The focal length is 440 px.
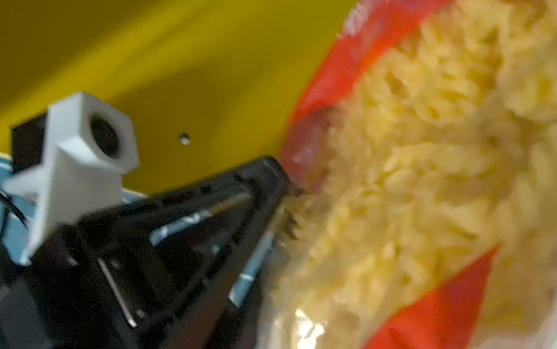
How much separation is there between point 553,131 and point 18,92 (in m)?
0.272

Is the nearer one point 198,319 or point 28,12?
point 198,319

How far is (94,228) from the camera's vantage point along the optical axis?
0.553 ft

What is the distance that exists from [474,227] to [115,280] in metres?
0.121

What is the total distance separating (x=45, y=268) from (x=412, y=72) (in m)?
0.133

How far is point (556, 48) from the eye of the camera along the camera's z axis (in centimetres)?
8.6

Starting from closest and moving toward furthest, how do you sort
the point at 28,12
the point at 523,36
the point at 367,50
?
the point at 523,36 → the point at 367,50 → the point at 28,12

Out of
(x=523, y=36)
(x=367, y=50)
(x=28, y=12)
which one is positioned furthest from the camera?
(x=28, y=12)

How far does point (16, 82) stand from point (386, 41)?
21.9cm

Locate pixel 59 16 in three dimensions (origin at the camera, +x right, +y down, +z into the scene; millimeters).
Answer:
(-117, -78, 286)

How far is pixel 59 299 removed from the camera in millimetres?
155

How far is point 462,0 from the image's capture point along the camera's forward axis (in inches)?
4.35

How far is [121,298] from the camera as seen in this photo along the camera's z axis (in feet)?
0.497

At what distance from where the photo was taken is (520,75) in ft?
0.292

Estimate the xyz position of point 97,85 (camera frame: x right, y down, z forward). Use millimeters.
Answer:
(-97, -44, 280)

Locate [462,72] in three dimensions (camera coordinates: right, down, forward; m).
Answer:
(0.044, -0.022, 0.102)

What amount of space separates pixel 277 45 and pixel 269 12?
0.020 m

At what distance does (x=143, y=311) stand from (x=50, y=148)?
8.4cm

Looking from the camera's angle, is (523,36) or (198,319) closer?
(523,36)

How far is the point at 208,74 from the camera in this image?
0.947ft

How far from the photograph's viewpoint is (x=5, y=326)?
0.510 ft

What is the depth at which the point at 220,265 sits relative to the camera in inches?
6.09
